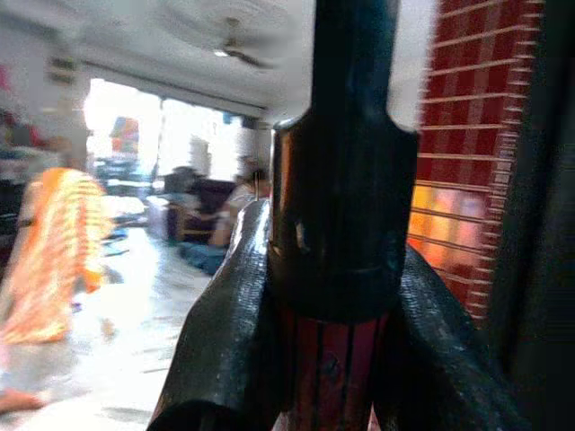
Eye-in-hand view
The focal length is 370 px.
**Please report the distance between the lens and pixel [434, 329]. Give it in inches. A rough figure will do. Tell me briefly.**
The estimated depth of pixel [434, 329] from the camera is 2 inches.

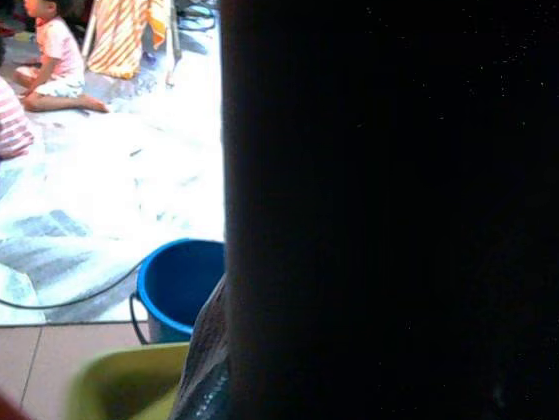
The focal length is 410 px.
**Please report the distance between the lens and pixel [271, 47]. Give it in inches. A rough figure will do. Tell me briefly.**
The estimated depth of pixel [271, 47] from the camera is 2 inches.

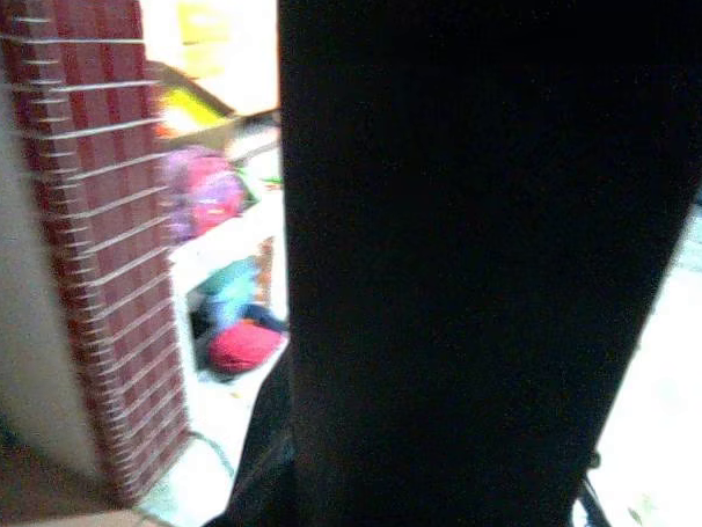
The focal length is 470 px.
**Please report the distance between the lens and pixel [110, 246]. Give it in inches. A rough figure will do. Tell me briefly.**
The estimated depth of pixel [110, 246] from the camera is 25 inches.

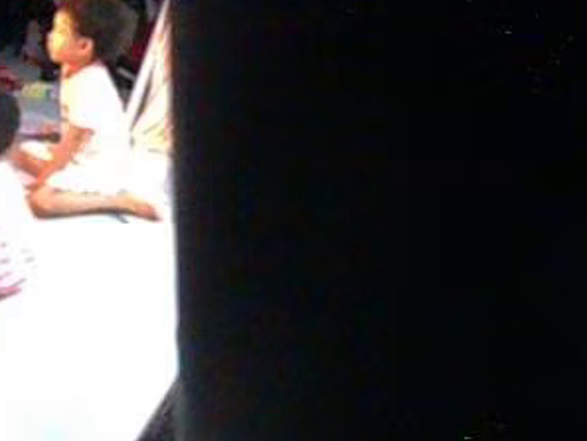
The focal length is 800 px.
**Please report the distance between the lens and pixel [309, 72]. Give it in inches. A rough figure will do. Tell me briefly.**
The estimated depth of pixel [309, 72] from the camera is 2 inches.

